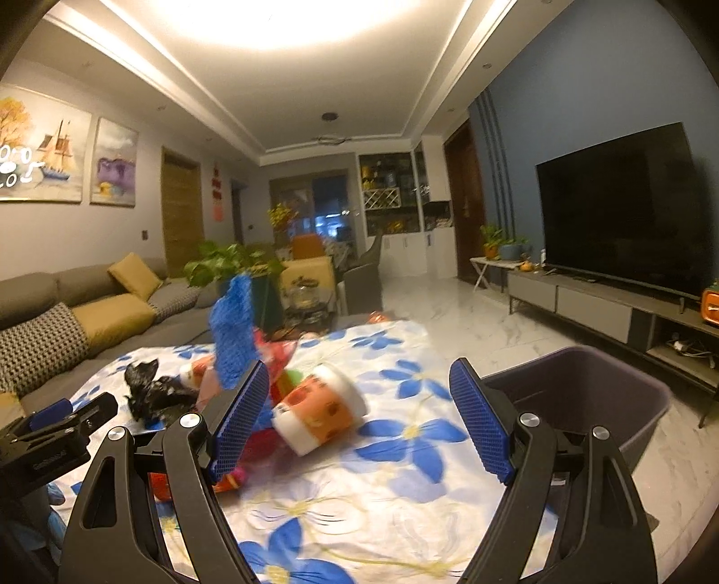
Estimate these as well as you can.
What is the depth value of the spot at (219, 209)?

3.62 metres

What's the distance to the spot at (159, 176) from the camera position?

2.14 metres

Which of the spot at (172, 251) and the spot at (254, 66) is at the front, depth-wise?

the spot at (254, 66)

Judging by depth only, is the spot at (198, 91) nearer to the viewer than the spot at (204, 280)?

no

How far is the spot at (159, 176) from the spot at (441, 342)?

3.06 metres

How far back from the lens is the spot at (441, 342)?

1.82 metres

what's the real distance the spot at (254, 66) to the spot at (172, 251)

2.08 metres

